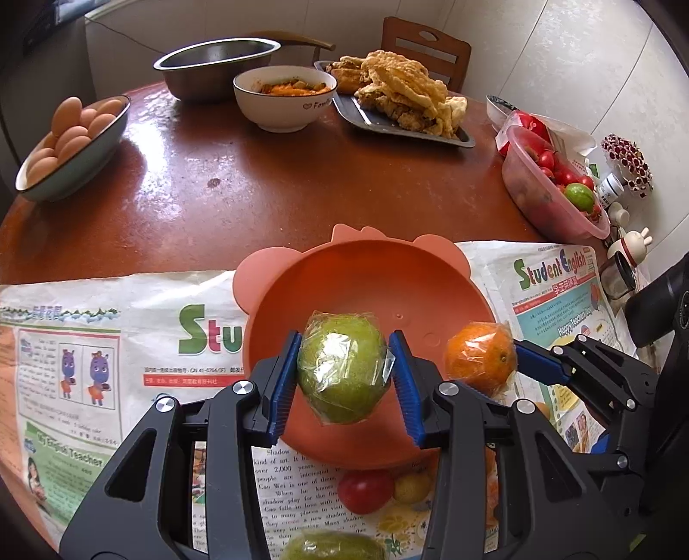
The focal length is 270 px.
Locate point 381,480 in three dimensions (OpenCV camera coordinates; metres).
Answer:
(0.019, 0.103, 0.103)

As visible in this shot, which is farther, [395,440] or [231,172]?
[231,172]

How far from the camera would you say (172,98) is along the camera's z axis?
0.275 meters

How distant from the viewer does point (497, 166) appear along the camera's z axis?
1.085 ft

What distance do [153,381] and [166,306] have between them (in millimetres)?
48

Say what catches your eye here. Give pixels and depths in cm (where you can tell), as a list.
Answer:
- wrapped green fruit (343, 365): 9.0 cm
- worktop (279, 186): 21.3 cm
- small yellow fruit (411, 486): 10.4 cm
- newspaper (107, 344)
- red tomato (366, 490): 9.8 cm
- pink bowl (388, 284): 17.5 cm

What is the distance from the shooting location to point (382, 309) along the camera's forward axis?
170mm

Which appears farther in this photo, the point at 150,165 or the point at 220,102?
the point at 220,102

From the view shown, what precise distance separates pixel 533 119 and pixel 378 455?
0.490 metres

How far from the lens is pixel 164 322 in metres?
0.134

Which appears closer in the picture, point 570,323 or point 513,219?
point 570,323

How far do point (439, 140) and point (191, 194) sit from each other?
282mm

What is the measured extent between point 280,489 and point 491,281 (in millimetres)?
220

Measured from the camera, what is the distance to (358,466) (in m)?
0.101

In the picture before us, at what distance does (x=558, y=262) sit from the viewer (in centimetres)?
23.6

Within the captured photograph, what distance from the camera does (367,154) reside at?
0.863ft

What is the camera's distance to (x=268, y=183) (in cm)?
21.3

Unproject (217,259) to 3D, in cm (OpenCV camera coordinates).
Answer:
(-8.7, -1.1, 16.8)
